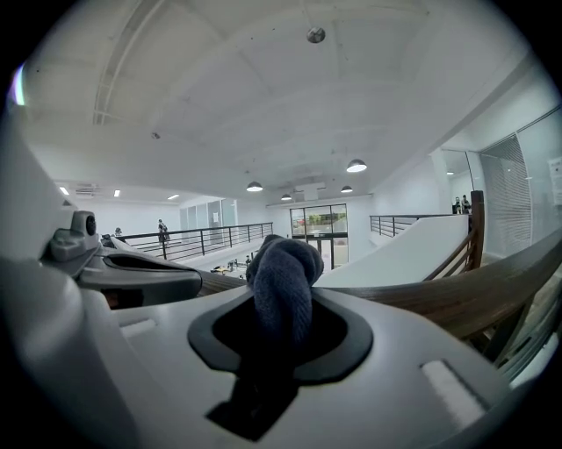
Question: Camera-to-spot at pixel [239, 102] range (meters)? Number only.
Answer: 2.15

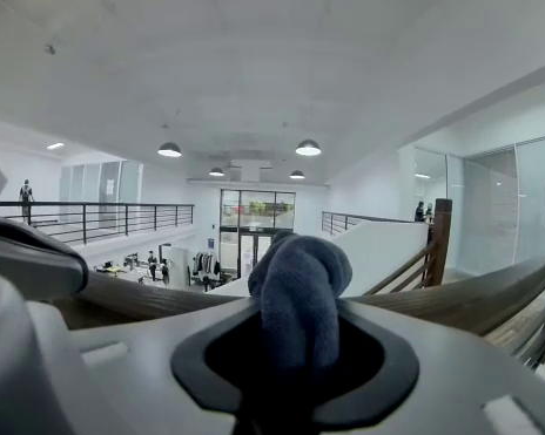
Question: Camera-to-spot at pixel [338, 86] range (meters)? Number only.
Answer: 2.79

